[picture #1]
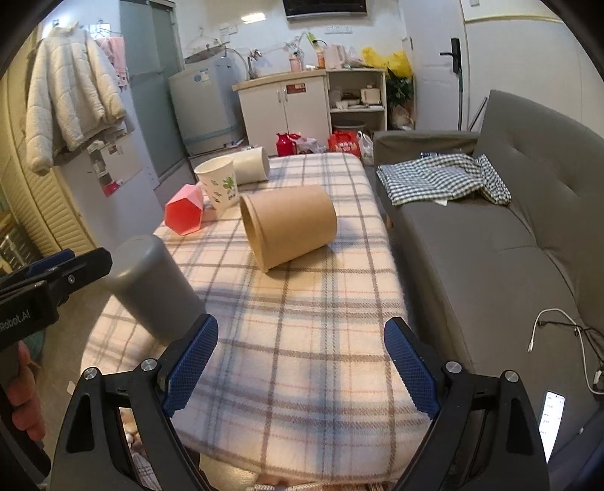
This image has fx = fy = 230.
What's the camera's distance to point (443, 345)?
0.415 m.
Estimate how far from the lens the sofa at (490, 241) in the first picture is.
0.509 m.
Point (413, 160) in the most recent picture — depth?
0.918 m.
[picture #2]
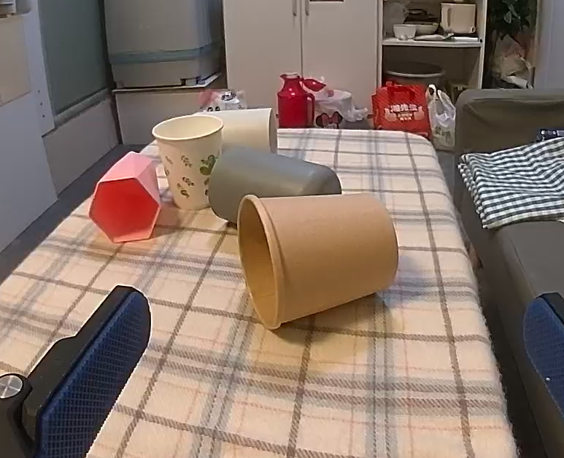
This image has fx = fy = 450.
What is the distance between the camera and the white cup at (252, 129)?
0.487 m.
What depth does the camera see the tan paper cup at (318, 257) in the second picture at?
0.269 m.
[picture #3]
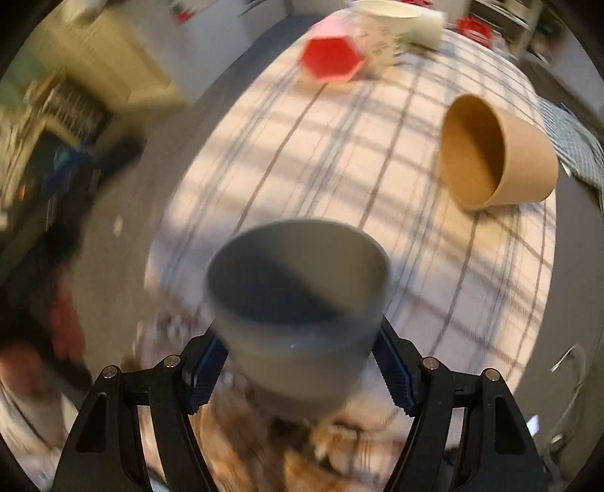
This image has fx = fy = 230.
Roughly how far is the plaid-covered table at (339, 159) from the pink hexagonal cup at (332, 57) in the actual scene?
0.119 m.
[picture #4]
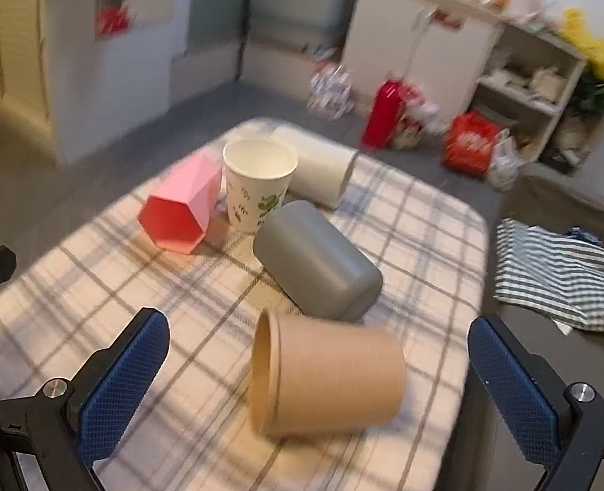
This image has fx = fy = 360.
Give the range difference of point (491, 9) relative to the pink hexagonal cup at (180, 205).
0.940 m.
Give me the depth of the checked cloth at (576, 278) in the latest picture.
0.658 m.
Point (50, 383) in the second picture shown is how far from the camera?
0.075 m.
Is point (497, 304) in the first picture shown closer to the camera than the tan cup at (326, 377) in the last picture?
No.
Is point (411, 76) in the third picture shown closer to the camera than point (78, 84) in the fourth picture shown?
Yes.
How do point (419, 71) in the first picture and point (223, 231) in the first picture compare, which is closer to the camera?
Point (223, 231) in the first picture.
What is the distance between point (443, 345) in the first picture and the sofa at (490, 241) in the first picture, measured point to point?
0.342 m.
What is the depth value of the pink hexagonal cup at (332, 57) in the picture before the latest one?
0.168 m.
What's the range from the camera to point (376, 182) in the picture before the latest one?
0.162 m.
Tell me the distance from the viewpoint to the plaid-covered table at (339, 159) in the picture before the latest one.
0.171 m.
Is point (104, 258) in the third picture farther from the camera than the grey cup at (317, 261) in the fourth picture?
Yes.
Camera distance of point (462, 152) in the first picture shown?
0.835 m.
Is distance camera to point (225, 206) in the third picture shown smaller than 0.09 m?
No.
